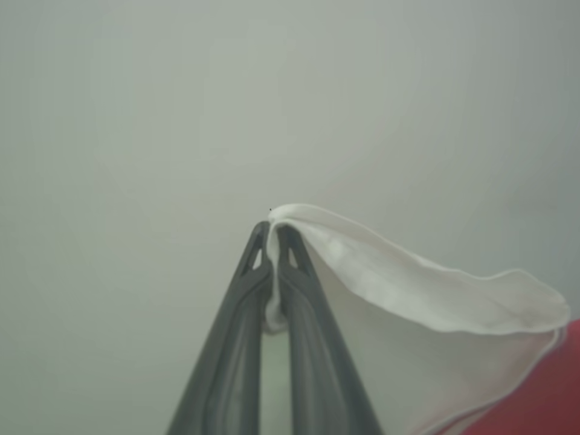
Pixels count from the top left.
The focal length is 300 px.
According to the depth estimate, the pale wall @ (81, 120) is 36.0 centimetres from the camera.
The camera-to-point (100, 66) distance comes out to 36.0 centimetres.
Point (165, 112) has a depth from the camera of 36.9 centimetres.
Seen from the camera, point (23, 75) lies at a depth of 34.9 centimetres.
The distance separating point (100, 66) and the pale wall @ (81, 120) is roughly 7.4 centimetres.
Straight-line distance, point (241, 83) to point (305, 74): 8.8 centimetres.
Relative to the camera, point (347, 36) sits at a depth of 40.1 centimetres.
